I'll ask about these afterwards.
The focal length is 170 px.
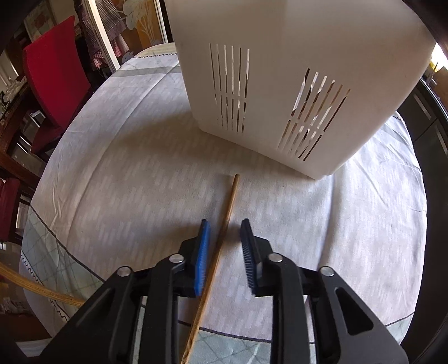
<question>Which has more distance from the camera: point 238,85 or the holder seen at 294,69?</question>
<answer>point 238,85</answer>
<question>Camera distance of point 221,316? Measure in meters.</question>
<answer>about 0.103 metres</answer>
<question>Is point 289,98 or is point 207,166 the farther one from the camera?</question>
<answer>point 207,166</answer>
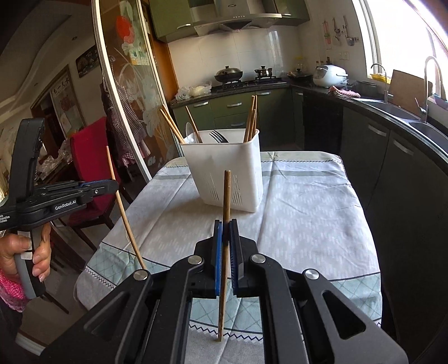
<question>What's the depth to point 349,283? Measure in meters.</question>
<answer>about 0.178 metres</answer>
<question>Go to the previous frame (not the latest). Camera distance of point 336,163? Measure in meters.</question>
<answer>about 0.106 metres</answer>
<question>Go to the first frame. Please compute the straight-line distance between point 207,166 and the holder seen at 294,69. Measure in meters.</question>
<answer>about 0.106 metres</answer>
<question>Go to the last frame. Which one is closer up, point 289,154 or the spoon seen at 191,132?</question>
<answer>the spoon seen at 191,132</answer>
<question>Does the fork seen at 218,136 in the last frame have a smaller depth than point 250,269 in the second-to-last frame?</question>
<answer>no</answer>
